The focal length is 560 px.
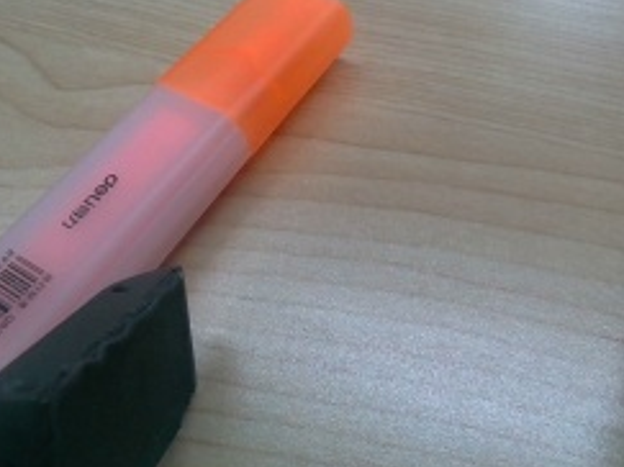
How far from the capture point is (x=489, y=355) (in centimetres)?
9.8

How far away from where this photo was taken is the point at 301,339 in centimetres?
10.4

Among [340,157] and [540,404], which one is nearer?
[540,404]

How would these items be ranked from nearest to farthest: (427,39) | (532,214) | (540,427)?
(540,427) < (532,214) < (427,39)

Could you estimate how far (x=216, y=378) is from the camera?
102 mm

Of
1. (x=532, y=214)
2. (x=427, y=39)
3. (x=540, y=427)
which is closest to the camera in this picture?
(x=540, y=427)

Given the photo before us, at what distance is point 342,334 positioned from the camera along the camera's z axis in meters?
0.103

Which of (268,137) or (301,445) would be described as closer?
(301,445)

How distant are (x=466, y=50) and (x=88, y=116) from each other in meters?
0.091

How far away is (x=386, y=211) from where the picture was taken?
0.116m

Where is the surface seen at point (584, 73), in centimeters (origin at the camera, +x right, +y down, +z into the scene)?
(6.5, -3.9, 12.8)

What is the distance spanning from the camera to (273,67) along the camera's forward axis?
12.0 cm

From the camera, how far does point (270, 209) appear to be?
0.119 metres

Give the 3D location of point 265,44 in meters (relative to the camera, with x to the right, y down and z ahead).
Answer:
(-0.009, -0.040, 0.122)

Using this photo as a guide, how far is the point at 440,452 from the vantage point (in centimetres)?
9.1

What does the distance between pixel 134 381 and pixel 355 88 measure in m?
0.087

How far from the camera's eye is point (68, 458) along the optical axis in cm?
6.1

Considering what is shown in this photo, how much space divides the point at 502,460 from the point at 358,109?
0.082m

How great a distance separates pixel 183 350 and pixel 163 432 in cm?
1.2

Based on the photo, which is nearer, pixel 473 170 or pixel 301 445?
pixel 301 445

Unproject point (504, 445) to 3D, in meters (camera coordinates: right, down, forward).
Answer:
(0.033, 0.036, 0.090)

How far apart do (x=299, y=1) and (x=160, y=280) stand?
2.97 inches

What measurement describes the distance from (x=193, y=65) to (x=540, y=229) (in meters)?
0.079
